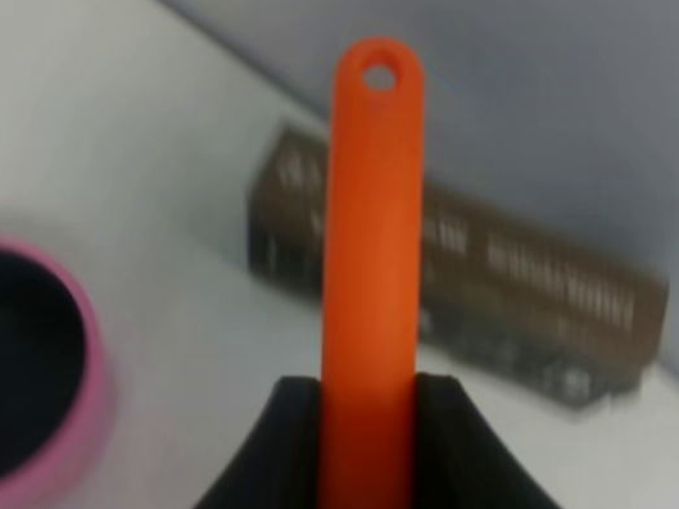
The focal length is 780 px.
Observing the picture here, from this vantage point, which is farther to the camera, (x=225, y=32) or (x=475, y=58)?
(x=225, y=32)

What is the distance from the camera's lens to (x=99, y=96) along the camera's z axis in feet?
1.180

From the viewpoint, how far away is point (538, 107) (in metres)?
0.273

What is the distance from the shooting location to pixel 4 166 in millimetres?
339

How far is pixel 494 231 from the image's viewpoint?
251 mm

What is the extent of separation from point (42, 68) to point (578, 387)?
0.888ft

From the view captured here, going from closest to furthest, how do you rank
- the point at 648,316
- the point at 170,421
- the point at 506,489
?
the point at 506,489 → the point at 648,316 → the point at 170,421

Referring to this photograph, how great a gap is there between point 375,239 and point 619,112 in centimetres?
17.2

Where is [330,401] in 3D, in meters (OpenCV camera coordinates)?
(-0.001, 0.020, 0.107)

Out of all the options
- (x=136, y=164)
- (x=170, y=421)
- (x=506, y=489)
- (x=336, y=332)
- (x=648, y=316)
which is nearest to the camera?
(x=506, y=489)

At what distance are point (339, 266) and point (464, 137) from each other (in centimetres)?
21.7

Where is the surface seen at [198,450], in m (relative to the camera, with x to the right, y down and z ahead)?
(-0.054, 0.075, 0.302)

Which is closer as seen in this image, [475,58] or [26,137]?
[475,58]

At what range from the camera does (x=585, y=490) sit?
0.317 m

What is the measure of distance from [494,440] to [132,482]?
0.741ft

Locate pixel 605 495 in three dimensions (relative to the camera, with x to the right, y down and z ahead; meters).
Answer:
(0.107, 0.097, 0.318)

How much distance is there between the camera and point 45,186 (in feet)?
1.108

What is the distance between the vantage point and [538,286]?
0.246 metres

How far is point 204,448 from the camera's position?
0.303 m

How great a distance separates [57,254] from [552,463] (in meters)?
0.220

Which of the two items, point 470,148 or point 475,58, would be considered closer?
point 475,58

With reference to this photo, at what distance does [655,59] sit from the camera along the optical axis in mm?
228
